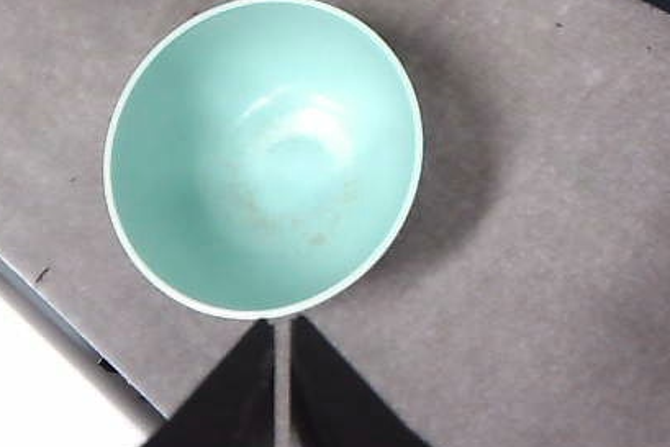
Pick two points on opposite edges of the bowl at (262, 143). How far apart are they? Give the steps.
Real size ≈ 11.8 cm
Opposite edges: (105, 157), (421, 157)
Size in pixels = 421 - 105 = 316 px
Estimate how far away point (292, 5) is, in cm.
28.2
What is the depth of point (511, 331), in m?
0.279
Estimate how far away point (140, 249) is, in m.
0.271
